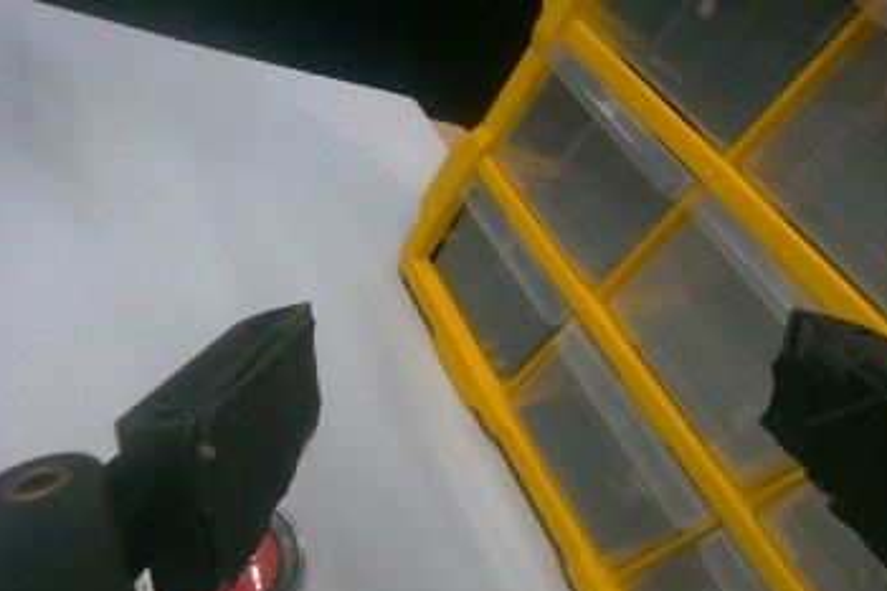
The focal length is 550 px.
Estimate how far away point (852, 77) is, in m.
0.214
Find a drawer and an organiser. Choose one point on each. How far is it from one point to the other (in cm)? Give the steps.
Drawer: at (599, 176), depth ≈ 29.7 cm
Organiser: at (703, 305), depth ≈ 26.0 cm
Gap in the image plane ≈ 8.1 cm
Depth gap = 29.7 − 26.0 = 3.7 cm
Distance = √(gap in the image plane² + depth gap²) = √(8.1² + 3.7²) = 8.9 cm
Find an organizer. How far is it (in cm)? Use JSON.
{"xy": [662, 206], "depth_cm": 27.1}
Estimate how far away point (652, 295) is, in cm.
27.9
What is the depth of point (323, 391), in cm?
31.8
